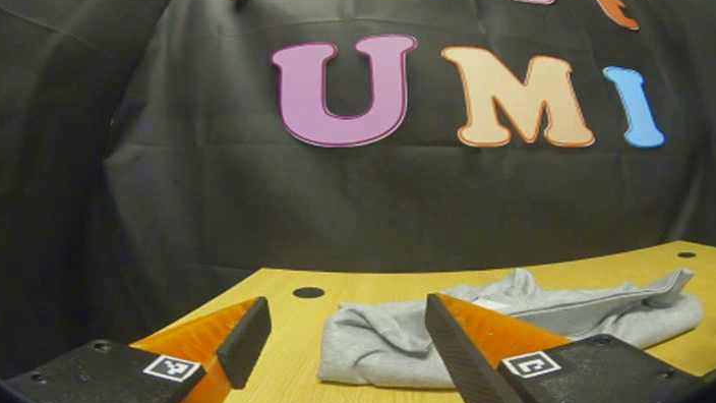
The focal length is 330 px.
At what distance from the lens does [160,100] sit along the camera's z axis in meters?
0.633

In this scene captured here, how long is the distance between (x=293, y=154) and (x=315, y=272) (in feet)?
0.949

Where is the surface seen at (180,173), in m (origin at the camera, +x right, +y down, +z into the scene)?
(-0.405, -0.067, 0.661)

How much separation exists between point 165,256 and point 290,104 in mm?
491

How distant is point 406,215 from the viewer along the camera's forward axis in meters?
0.667

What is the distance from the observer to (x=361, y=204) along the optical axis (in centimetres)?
66.9

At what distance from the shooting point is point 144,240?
2.082 ft

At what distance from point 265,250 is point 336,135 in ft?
1.049

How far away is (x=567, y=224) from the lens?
0.653 meters

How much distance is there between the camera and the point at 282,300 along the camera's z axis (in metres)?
0.531

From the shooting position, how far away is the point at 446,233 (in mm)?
665

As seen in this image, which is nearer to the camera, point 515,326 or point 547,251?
point 515,326

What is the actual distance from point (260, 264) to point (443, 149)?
0.487m

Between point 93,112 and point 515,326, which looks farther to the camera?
point 93,112

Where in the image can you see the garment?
(399, 335)

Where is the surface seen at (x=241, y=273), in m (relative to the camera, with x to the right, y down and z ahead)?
(-0.265, 0.190, 0.695)

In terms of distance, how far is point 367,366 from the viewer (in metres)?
0.293
